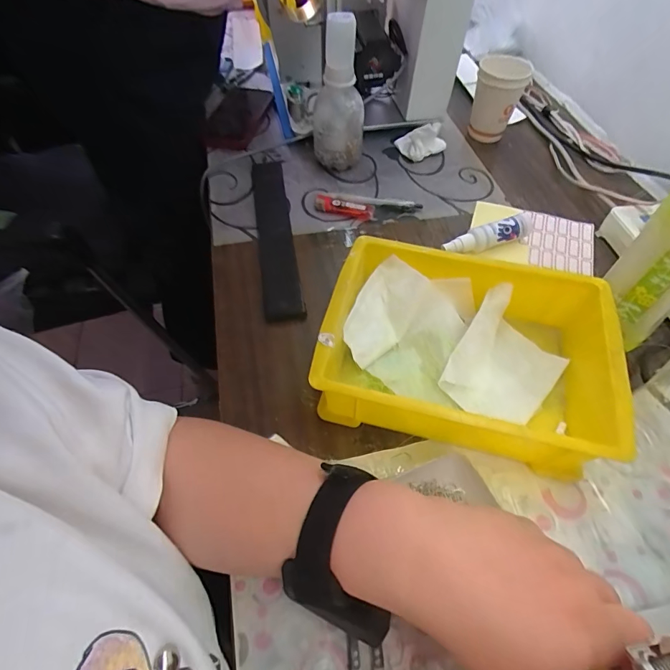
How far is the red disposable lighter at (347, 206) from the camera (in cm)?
53.3
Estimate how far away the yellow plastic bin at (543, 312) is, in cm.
37.4
